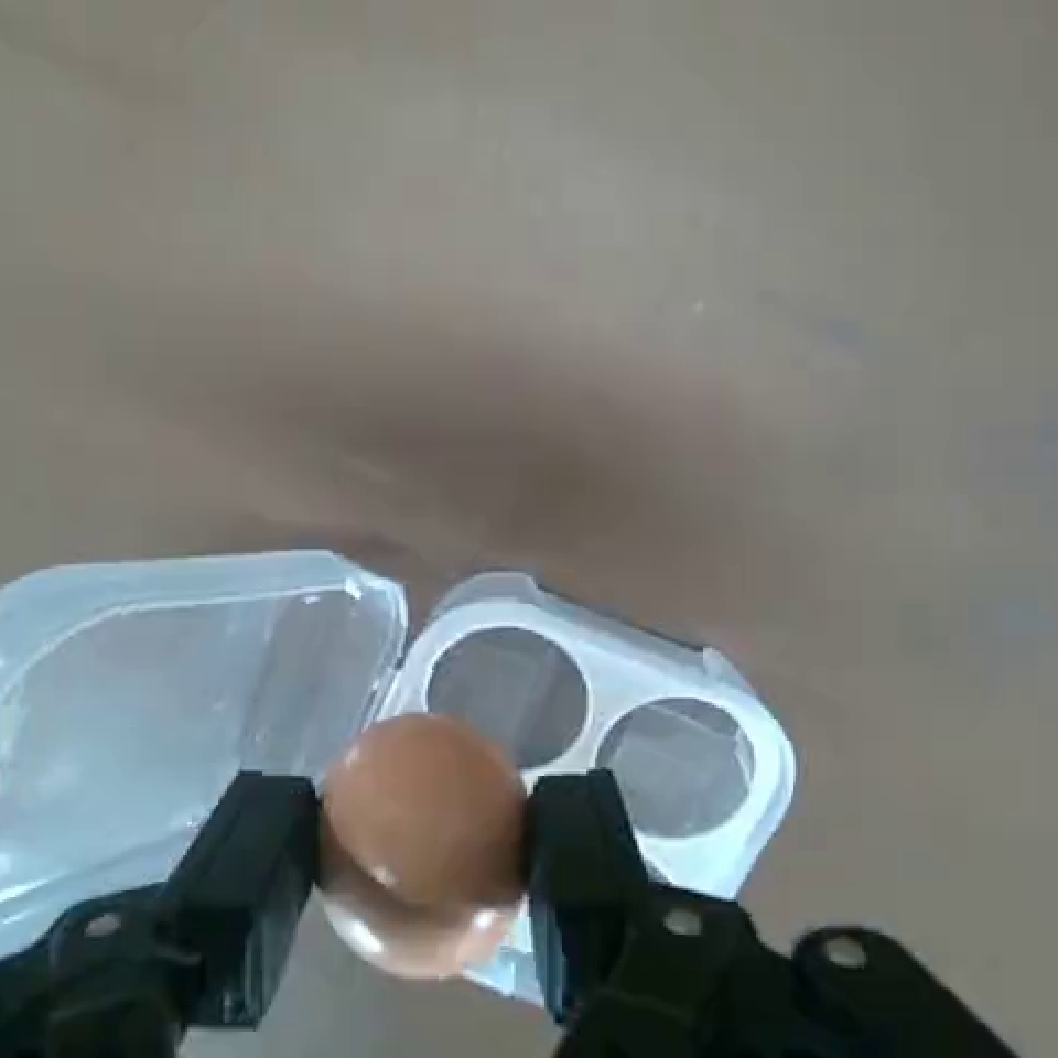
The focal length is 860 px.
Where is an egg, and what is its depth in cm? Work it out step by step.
Position in the image: (422, 854)
Edges: (423, 715), (423, 979)
Span in the image = 979 − 715 = 264 px
True span ≈ 4.1 cm
Depth = focal length × true span ÷ span in the image = 860 × 4.1 ÷ 264 = 13.4 cm
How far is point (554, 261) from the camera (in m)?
0.217
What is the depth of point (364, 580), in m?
0.193
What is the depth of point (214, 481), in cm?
23.7
